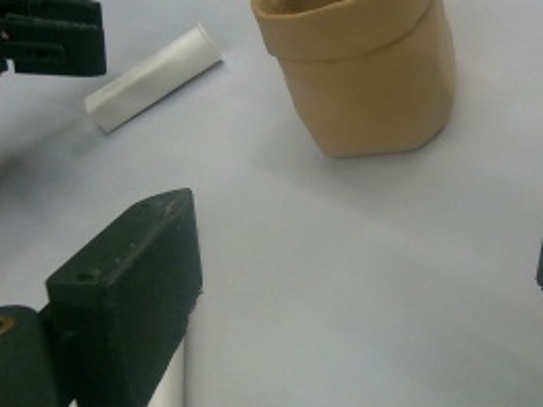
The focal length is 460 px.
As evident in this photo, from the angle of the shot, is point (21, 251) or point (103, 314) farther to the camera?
point (21, 251)

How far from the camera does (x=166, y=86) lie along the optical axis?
0.300 metres

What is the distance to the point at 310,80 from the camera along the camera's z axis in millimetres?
171

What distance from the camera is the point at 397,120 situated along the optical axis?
0.581 feet

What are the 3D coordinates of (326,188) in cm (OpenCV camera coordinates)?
(2.5, -0.7, 20.3)

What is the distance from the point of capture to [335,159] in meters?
0.212

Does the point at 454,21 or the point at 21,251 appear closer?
the point at 454,21

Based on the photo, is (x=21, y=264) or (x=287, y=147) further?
(x=21, y=264)

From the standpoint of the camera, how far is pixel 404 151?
193 millimetres

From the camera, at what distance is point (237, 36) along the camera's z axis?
1.050ft

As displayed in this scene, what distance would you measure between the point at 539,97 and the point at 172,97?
0.217 m

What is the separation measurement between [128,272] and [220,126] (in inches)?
7.87

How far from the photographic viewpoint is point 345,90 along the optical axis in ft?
0.550

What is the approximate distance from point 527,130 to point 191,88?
20.5 centimetres

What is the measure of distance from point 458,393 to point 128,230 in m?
0.109

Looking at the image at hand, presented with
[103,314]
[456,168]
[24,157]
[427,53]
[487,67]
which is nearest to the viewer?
[103,314]

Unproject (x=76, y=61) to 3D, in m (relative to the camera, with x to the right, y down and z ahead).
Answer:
(-0.094, -0.069, 0.240)

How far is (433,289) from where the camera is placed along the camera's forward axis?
0.506 feet

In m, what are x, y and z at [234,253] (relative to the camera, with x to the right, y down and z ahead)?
(-0.015, 0.022, 0.203)

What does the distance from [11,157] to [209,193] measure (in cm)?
18.1

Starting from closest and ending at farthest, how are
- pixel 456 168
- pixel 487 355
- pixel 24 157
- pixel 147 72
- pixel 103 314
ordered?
pixel 103 314, pixel 487 355, pixel 456 168, pixel 147 72, pixel 24 157

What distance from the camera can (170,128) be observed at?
28.4cm
